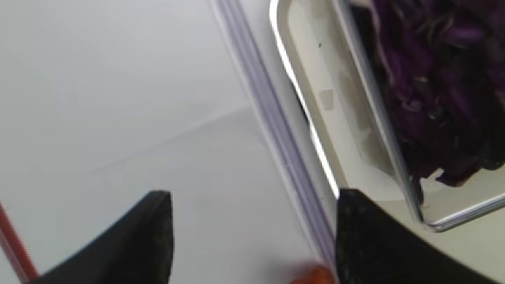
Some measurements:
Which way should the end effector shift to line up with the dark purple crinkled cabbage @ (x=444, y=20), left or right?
right
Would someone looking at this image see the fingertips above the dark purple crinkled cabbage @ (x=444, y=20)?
no
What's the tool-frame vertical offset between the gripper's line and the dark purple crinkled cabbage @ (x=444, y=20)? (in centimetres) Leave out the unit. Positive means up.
4.1
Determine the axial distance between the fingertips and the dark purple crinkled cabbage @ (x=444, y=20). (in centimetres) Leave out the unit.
10.0
